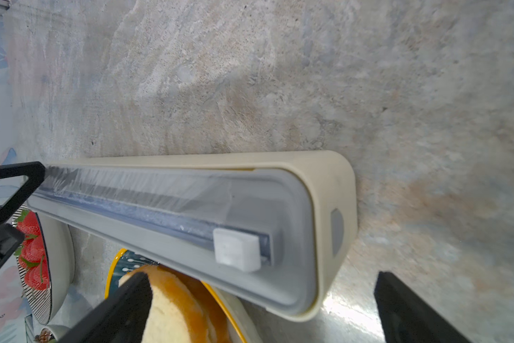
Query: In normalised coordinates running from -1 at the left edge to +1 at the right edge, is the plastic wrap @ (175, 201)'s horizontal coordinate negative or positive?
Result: negative
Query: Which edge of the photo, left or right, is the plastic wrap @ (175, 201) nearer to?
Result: left
